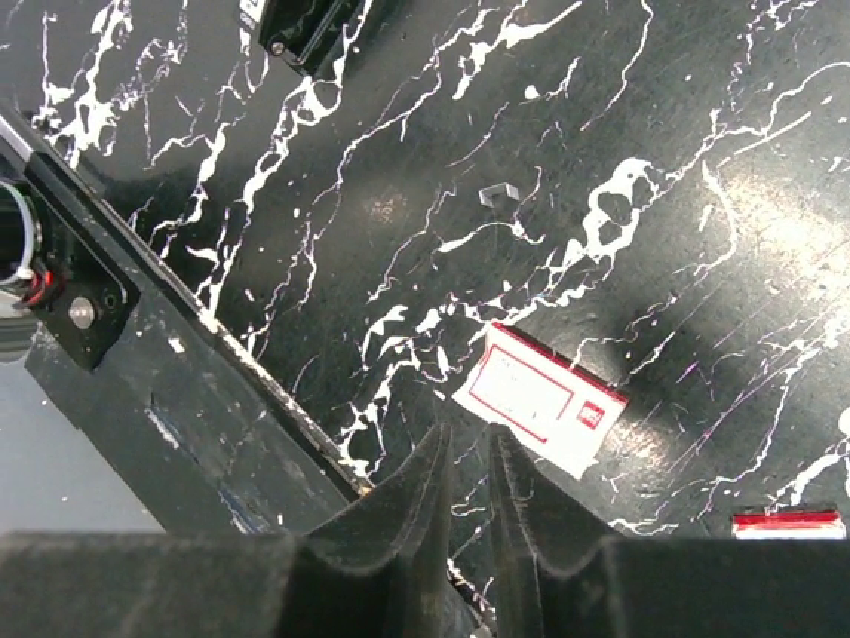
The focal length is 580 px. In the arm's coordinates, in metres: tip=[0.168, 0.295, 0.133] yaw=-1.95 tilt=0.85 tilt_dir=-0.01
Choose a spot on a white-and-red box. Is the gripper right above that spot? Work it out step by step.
White-and-red box: pixel (558, 408)
Going straight down, the gripper lands at: (567, 387)
Offset right in the picture: about -0.004 m
Offset up in the picture: about -0.010 m
Picture right, in the arm's axes = (cos(yaw), sin(yaw)) = (cos(-1.95), sin(-1.95)) = (-0.370, -0.929)
Picture up, in the arm's axes = (-sin(yaw), cos(yaw)) = (0.929, -0.370)
Move = offset right * picture right + offset up * picture up = -0.004 * (-0.370, -0.929) + (-0.010) * (0.929, -0.370) = (-0.008, 0.007) m
Goal = tip + move = (0.168, 0.295) + (-0.008, 0.007) = (0.160, 0.302) m
Length of the move = sqrt((-0.008)^2 + 0.007^2) = 0.011 m
Lined up (within 0.02 m)? 0.011 < 0.02, so yes
